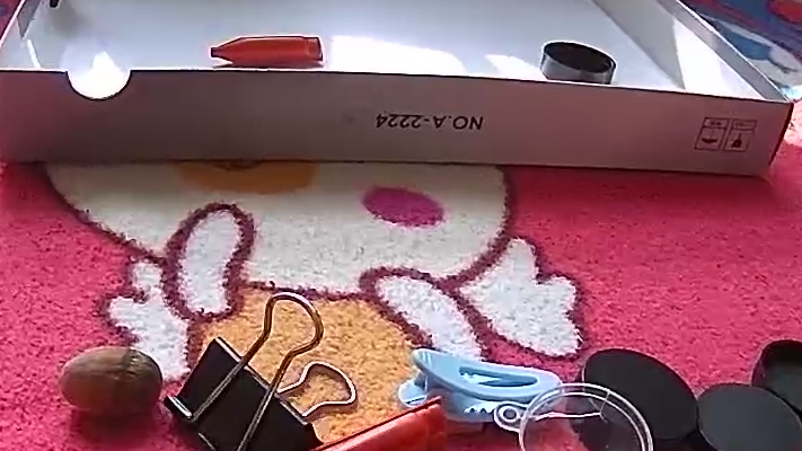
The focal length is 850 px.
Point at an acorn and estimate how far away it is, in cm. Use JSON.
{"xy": [112, 381], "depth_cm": 18.2}
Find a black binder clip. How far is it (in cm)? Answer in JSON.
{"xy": [244, 417], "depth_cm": 17.9}
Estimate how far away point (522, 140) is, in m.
0.292
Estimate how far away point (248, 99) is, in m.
0.265
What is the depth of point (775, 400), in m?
0.210
